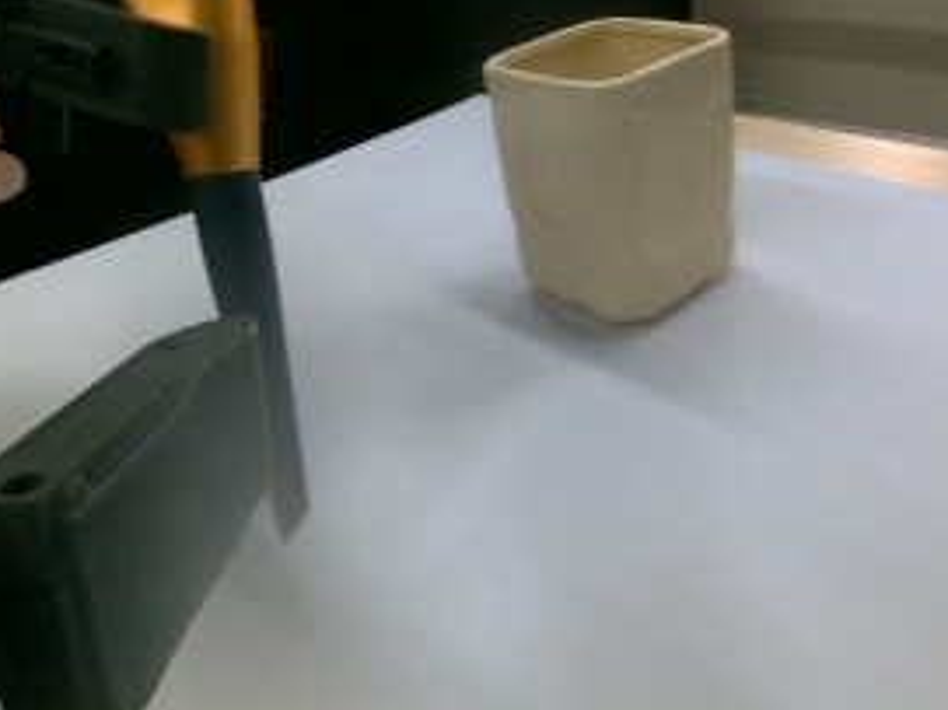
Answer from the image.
In a top-bottom mirrored copy of this photo, which side shows the cream cup, right or left?
Answer: Right
Were the photo reflected across its vertical midline, where would the cream cup end up, left or right?
Answer: Left
